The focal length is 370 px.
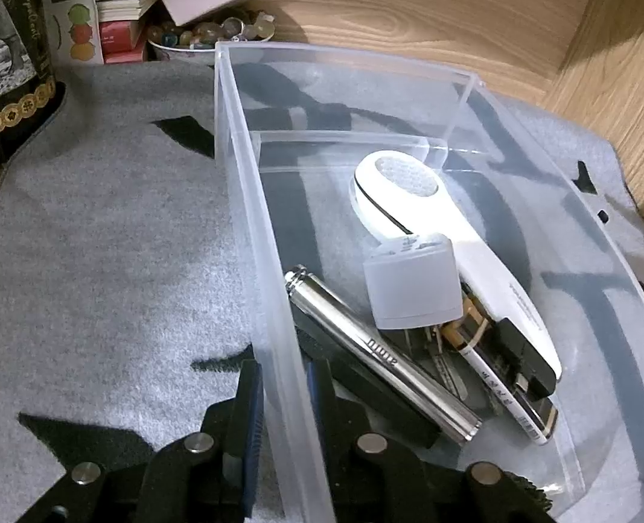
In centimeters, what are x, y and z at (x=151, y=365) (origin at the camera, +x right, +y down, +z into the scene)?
(-6.7, 4.1, 13.2)

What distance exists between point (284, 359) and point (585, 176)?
412 mm

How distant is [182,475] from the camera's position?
62 millimetres

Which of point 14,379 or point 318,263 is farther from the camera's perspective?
point 318,263

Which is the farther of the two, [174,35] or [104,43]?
[174,35]

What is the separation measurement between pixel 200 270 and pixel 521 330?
15.2cm

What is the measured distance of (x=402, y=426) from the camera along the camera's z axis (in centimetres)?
13.4

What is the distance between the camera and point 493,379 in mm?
140

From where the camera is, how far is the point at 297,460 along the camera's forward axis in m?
0.063

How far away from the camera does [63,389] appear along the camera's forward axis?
116 millimetres

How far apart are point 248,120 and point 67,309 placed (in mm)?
137

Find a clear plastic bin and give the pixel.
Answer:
(263, 227)

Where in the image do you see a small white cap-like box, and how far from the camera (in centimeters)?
[414, 285], 13.4 centimeters

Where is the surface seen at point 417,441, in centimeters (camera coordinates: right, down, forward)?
(4.0, 7.1, 13.3)

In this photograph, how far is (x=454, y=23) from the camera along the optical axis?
13.65 inches

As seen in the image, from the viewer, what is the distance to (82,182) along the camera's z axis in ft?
0.592

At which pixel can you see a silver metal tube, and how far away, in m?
[384, 360], 0.140 m

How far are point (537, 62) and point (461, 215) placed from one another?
0.410 m

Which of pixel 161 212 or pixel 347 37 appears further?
pixel 347 37

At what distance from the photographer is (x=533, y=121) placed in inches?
13.78
